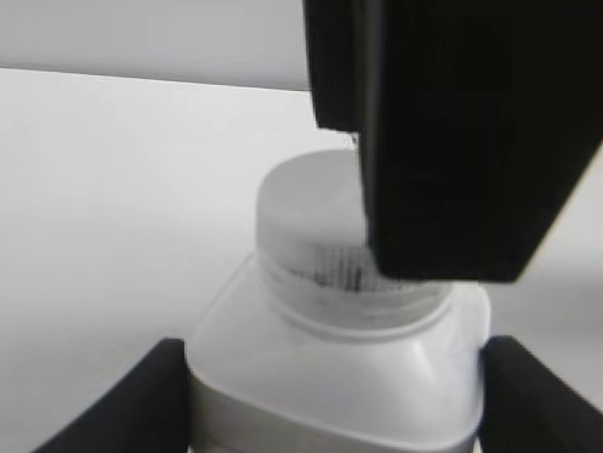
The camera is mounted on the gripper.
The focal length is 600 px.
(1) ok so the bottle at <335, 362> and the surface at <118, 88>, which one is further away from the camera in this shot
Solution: the surface at <118, 88>
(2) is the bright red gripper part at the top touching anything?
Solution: The gripper part at the top is black, not red
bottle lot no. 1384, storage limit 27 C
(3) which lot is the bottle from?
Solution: Lot 1384
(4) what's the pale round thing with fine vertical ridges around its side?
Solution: A screw cap
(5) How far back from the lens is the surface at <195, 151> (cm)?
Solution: 41.1 cm
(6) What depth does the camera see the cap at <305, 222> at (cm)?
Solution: 10.3 cm
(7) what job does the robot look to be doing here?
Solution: Probably gripping or uncapping a bottle
